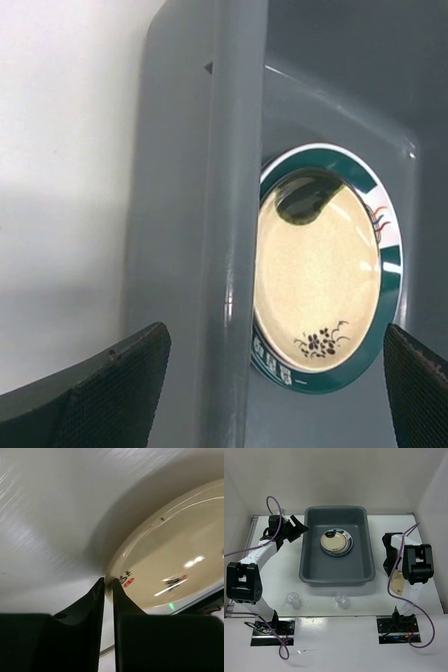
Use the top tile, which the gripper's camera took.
L/R of the stacked plates at <315, 270> w.r.t. gripper	right
the stacked plates at <315, 270> depth estimate	35.2 cm
